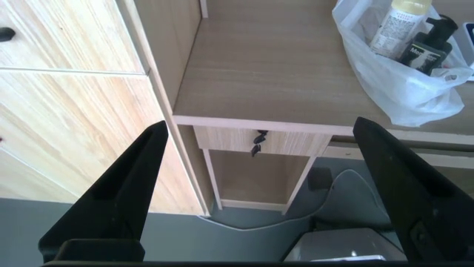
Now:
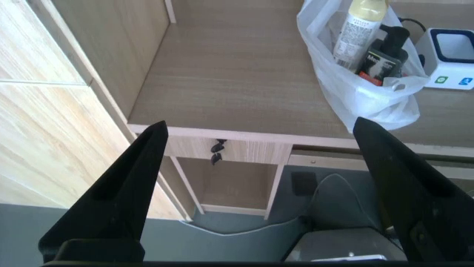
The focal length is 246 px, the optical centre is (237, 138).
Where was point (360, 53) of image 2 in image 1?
[399, 46]
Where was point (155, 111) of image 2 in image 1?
[199, 103]
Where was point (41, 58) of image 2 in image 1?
[107, 47]
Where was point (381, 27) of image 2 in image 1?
[427, 20]
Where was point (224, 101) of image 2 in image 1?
[265, 93]
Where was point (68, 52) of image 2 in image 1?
[135, 41]
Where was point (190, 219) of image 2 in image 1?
[209, 215]
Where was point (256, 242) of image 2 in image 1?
[275, 237]
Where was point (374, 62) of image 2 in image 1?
[417, 55]
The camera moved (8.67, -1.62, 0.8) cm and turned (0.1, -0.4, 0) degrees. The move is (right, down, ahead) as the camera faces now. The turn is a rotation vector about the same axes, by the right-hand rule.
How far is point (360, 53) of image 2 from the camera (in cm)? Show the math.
In image 1: (399, 46)
Lens distortion: small
Without the rotation = (399, 46) rotated by (-0.1, 0.4, 0) degrees = (401, 46)
Parallax in x = 401 - 360 = 41 px
Pixels from centre = 401 - 237 = 164 px
Depth = (focal length · move right - pixels from centre · move ahead) / parallax = (246 · 8.67 - 164 · 0.8) / 41 = (2132.82 - 131.2) / 41 = 2001.62 / 41 = 48.8 cm
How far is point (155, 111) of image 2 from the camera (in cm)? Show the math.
In image 1: (199, 103)
Lens distortion: small
Without the rotation = (199, 103) rotated by (-0.1, 0.4, 0) degrees = (201, 103)
Parallax in x = 201 - 155 = 46 px
Pixels from centre = 201 - 237 = -36 px
Depth = (focal length · move right - pixels from centre · move ahead) / parallax = (246 · 8.67 - (-36) · 0.8) / 46 = (2132.82 - (-28.8)) / 46 = 2161.62 / 46 = 47.0 cm
